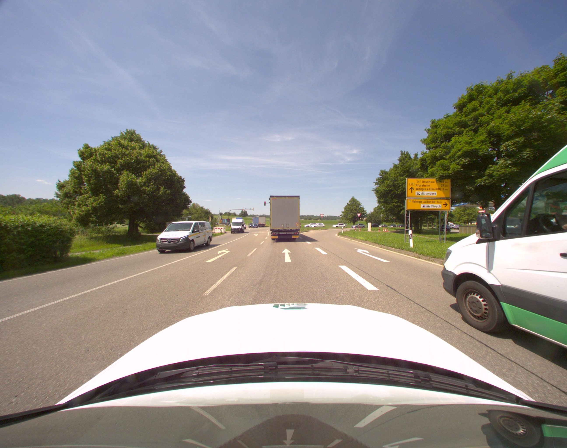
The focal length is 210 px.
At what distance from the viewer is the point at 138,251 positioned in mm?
13230

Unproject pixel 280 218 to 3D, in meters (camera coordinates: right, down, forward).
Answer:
(-0.62, -0.34, 17.74)

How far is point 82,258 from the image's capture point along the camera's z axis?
33.1 ft

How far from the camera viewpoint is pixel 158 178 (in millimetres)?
20261

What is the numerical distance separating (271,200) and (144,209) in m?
13.5

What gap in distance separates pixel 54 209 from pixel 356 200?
7199cm

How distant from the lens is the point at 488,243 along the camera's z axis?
115 inches

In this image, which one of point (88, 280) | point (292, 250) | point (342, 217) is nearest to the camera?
point (88, 280)

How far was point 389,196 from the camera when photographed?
102 feet

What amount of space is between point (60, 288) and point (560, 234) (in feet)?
29.8

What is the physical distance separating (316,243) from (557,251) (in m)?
14.6

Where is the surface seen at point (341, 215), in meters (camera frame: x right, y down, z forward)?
(19.31, -2.49, 76.24)

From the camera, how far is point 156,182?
22808mm

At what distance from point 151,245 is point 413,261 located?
16.4 metres

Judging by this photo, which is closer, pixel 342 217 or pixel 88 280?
pixel 88 280

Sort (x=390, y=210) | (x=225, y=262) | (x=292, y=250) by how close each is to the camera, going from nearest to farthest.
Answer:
(x=225, y=262) < (x=292, y=250) < (x=390, y=210)

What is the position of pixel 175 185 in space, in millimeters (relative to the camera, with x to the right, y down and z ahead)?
(-11322, -3678, 21375)

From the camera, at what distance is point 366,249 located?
1299 centimetres

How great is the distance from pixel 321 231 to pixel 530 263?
35.6 meters

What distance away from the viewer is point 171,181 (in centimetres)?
2099

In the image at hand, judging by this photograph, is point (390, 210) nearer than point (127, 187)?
No

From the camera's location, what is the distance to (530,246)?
2375 millimetres

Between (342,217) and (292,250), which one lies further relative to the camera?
(342,217)
